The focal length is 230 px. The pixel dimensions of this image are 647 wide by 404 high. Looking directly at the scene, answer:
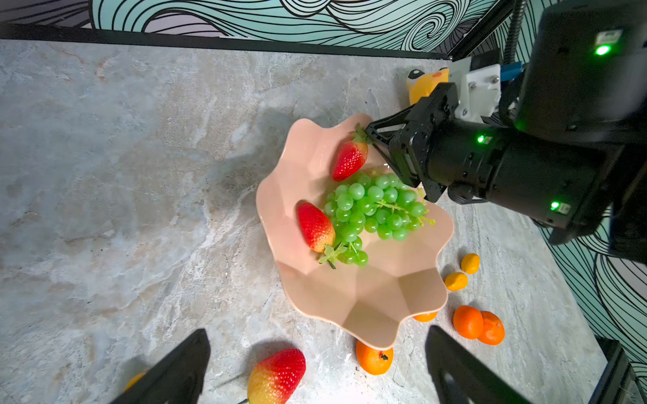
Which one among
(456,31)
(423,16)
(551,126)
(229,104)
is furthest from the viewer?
(456,31)

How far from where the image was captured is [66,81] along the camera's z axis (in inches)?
9.44

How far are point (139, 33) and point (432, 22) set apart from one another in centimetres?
55.8

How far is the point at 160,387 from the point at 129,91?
31.3cm

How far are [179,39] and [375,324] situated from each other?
0.43 meters

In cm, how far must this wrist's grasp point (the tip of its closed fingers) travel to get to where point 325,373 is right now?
20.1

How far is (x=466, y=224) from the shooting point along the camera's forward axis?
41.8cm

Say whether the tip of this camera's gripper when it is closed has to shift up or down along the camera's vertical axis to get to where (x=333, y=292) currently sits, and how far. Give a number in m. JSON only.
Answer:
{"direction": "down", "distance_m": 0.037}

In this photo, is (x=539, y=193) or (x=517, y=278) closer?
(x=539, y=193)

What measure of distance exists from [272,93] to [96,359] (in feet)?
1.10

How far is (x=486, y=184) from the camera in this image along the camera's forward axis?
17.5 centimetres

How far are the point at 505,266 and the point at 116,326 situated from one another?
0.58 metres

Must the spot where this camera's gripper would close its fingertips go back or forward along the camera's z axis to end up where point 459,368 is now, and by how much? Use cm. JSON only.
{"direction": "back", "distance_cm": 2.2}

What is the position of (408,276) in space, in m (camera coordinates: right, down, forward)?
(0.115, 0.083, 0.290)

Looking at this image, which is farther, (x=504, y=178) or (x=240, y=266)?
(x=240, y=266)

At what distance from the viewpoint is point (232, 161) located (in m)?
0.28

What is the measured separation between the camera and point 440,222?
1.001ft

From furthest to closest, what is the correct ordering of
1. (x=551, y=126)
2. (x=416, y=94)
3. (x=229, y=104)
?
1. (x=416, y=94)
2. (x=229, y=104)
3. (x=551, y=126)

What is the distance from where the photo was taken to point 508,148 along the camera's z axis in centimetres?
16.4

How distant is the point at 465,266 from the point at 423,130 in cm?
27.4

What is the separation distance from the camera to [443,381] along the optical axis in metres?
0.08

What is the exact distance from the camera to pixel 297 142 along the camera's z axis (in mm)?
261

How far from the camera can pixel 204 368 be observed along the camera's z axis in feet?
0.29

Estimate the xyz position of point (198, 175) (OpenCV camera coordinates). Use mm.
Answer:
(-139, -35, 263)

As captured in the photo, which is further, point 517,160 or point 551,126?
point 517,160

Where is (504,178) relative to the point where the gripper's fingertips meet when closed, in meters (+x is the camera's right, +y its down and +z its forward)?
(0.135, -0.071, 0.070)

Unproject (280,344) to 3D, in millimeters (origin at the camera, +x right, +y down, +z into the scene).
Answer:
(-41, 138, 245)
